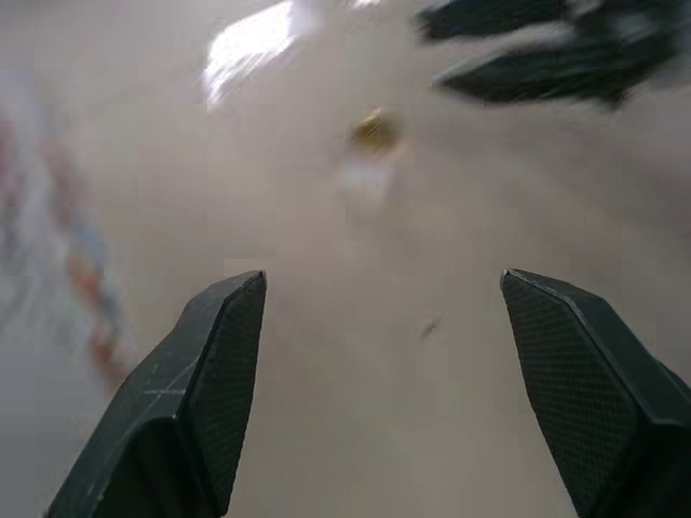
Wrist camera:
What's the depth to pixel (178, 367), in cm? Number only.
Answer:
6.3
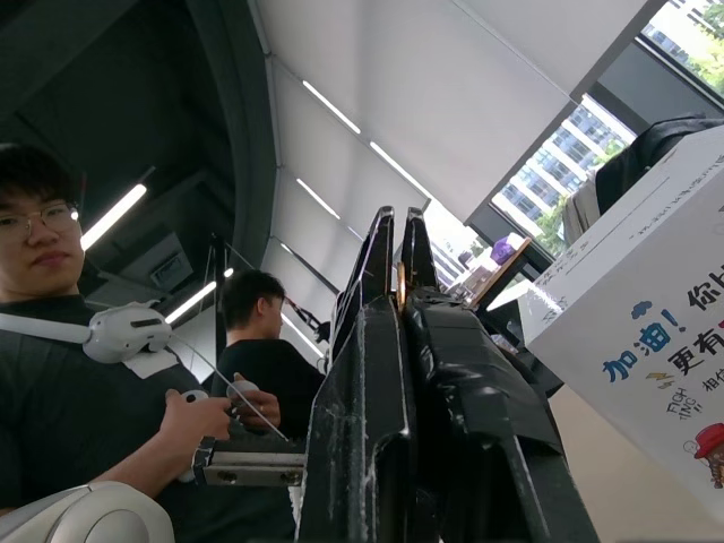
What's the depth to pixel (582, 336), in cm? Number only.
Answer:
24.0
